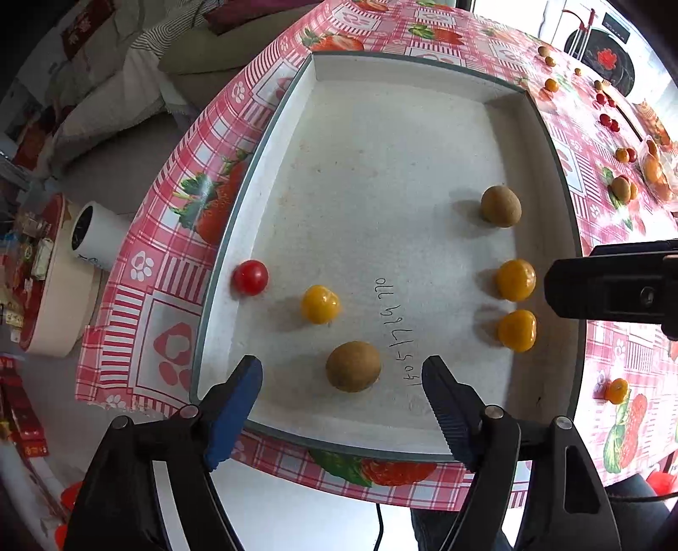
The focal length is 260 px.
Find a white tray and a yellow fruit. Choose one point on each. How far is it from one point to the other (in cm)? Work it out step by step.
White tray: at (382, 148), depth ~ 17.0 cm
Yellow fruit: at (320, 304), depth ~ 13.1 cm
Difference in the image plane ~ 11.7 cm
Depth difference = 17.0 - 13.1 = 3.9 cm
Distance = sqrt(difference in the image plane**2 + depth difference**2) = sqrt(11.7**2 + 3.9**2) = 12.3 cm
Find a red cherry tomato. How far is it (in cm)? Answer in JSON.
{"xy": [250, 278], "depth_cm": 13.9}
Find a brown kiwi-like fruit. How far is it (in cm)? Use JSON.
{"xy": [353, 367], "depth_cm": 11.5}
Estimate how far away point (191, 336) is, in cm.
15.0
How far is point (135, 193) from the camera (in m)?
0.921
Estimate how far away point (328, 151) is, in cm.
17.3
